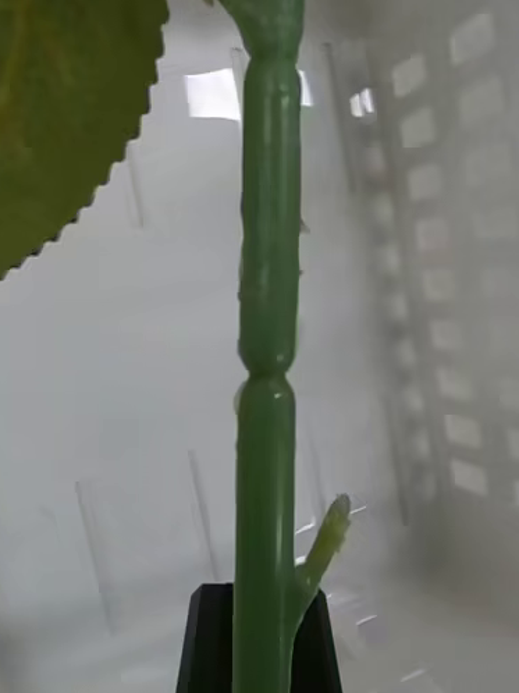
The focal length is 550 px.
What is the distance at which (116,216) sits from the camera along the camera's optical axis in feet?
0.788

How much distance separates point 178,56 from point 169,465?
0.188 m

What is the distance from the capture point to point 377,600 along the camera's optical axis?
0.958ft

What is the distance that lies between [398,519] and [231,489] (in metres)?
0.097

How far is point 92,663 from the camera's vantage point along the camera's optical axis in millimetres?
250

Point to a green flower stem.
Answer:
[270, 299]

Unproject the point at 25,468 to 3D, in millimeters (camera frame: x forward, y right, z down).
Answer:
(235, -101, 53)

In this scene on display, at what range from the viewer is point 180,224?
0.820 ft

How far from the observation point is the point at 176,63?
0.241 m

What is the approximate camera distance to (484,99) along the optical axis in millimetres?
221

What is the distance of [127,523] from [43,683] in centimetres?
7.8

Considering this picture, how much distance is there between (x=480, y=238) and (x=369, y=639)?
199 mm

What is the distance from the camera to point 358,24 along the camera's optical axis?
10.46 inches

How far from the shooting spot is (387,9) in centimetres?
25.3

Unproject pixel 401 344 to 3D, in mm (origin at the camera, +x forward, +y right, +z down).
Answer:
(292, 75, -1)
